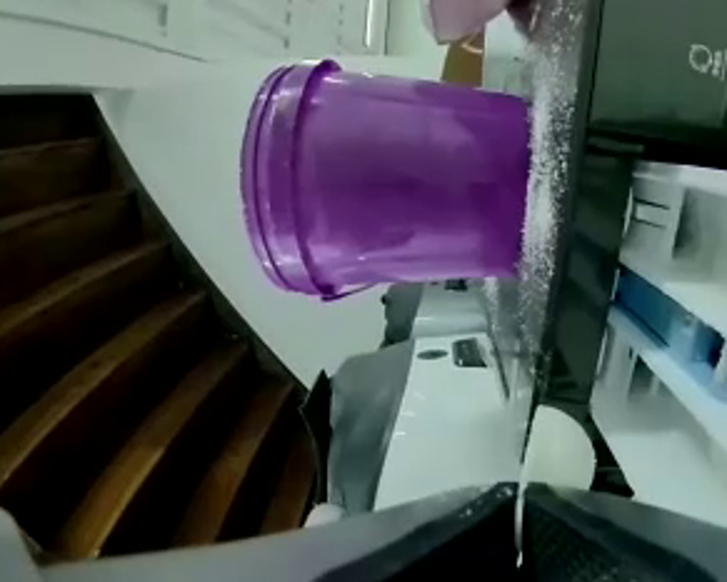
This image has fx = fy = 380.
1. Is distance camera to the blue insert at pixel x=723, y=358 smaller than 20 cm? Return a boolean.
true
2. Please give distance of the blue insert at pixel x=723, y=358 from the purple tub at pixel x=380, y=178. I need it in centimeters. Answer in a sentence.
Between the blue insert at pixel x=723, y=358 and the purple tub at pixel x=380, y=178, the distance is 19.4 cm.
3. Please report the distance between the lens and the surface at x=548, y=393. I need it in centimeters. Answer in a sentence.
The surface at x=548, y=393 lies at roughly 17.7 cm from the camera.
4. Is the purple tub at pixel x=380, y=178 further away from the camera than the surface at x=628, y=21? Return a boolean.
true
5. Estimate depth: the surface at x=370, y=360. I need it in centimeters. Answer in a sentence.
The surface at x=370, y=360 appears at a camera distance of 69.0 cm.
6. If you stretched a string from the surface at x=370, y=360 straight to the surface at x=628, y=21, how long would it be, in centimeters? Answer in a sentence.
A string stretched from the surface at x=370, y=360 to the surface at x=628, y=21 would measure 63.8 cm.
